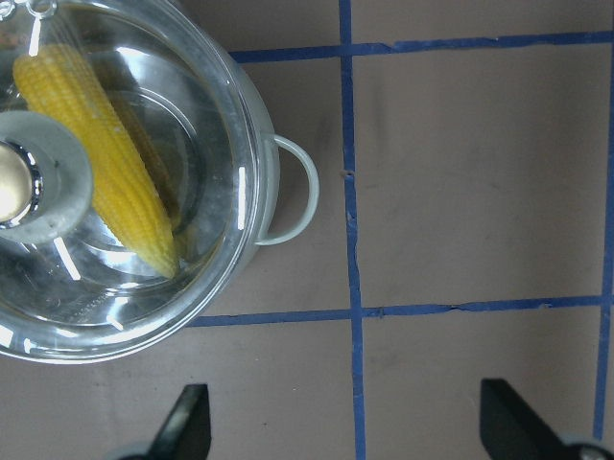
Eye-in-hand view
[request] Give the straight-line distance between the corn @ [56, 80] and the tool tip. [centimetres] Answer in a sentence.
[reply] Distance from the claw tips to the corn @ [56, 80] is estimated at 27.4 centimetres.
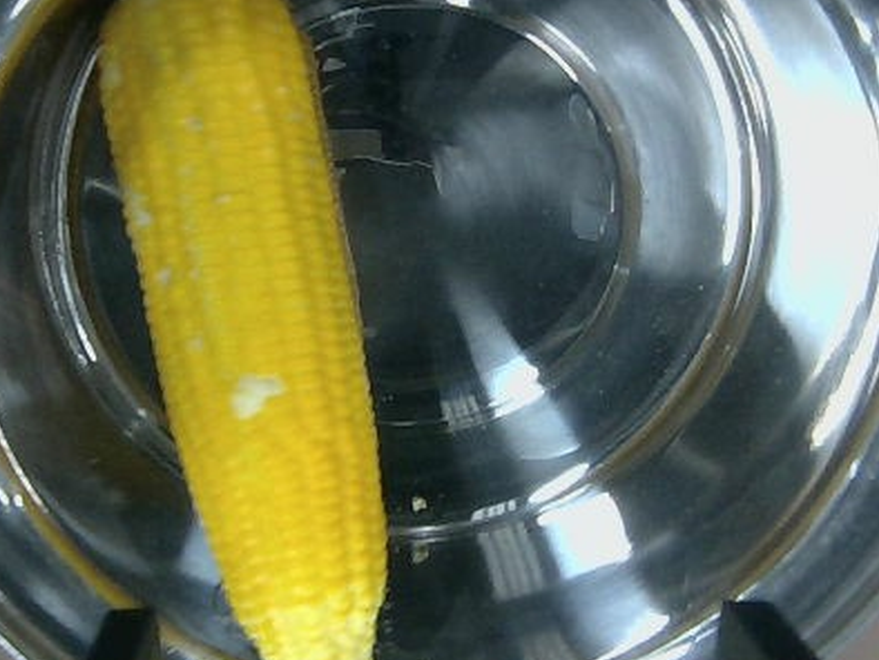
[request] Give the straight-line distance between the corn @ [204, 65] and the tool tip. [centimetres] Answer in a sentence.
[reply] Distance from the claw tips to the corn @ [204, 65] is estimated at 11.7 centimetres.
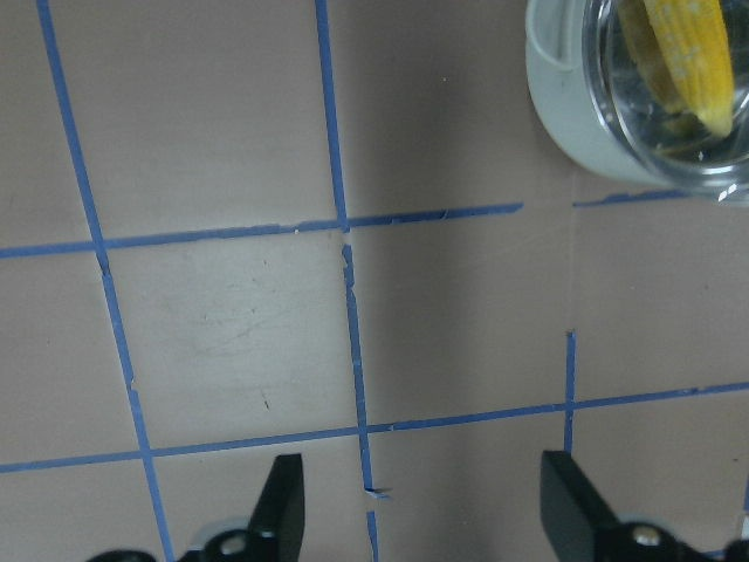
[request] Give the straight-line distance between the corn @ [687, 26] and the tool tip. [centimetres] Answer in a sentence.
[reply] Distance from the claw tips to the corn @ [687, 26] is estimated at 43.9 centimetres.
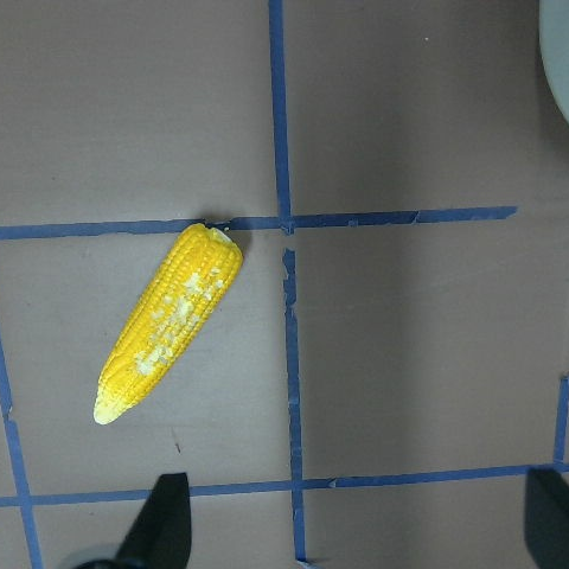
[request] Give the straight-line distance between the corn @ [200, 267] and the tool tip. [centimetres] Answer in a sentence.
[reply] Distance from the claw tips to the corn @ [200, 267] is estimated at 25.8 centimetres.
